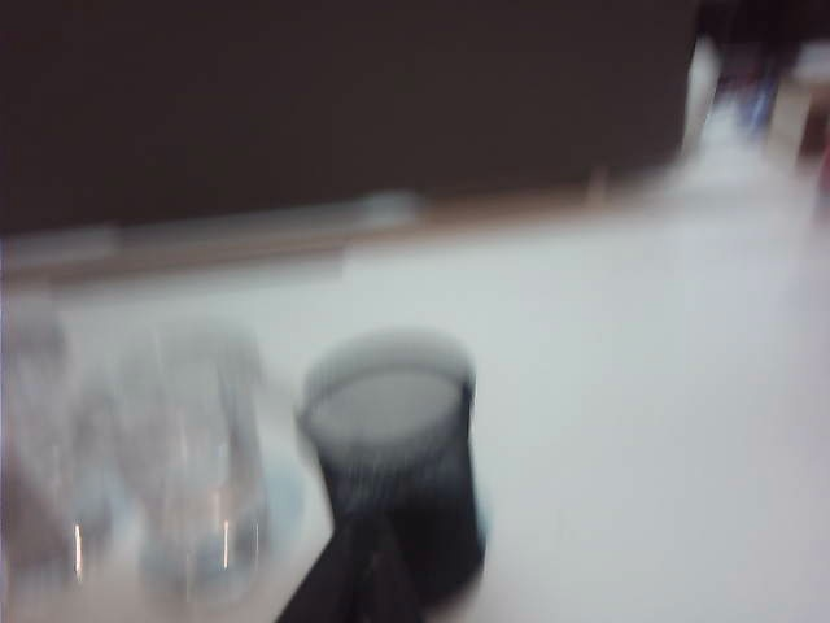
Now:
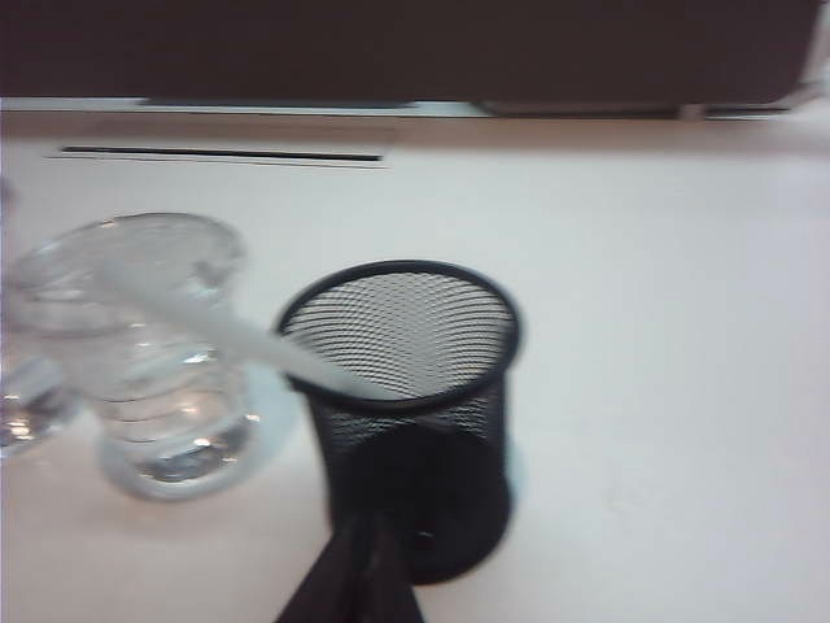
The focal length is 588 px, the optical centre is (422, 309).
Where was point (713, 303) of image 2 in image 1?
[622, 356]
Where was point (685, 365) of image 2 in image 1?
[606, 407]
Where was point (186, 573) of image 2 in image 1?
out of view
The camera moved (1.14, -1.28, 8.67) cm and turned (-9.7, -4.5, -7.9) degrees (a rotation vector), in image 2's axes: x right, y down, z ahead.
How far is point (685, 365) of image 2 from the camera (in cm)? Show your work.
In image 1: (606, 407)
Lens distortion: small
With the camera's turn undone = (606, 407) rotated by (9.7, 4.5, 7.9) degrees = (646, 336)
Parallax in x = 646 - 685 = -39 px
Pixels from centre = 646 - 422 = 224 px
Depth = (focal length * move right - pixels from centre * move ahead) / parallax = (588 * 1.14 - 224 * 8.67) / (-39) = (670.32 - 1942.08) / (-39) = -1271.76 / (-39) = 32.6 cm
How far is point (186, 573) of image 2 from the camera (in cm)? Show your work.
In image 1: out of view, so can't triangulate
Depth: about 24.3 cm
